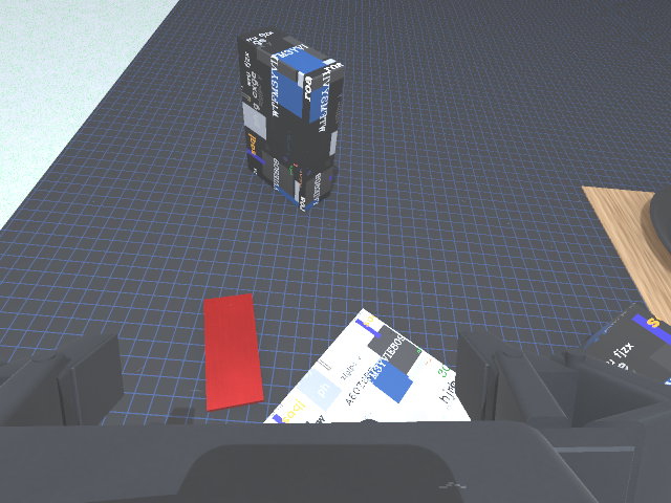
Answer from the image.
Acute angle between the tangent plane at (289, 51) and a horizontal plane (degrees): 0
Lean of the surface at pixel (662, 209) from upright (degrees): 58
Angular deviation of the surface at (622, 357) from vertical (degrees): 22
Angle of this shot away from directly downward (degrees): 40
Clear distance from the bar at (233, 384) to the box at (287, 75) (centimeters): 8.0
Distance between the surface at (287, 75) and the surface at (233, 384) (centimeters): 17.3
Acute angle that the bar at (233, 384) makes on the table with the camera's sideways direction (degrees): 77
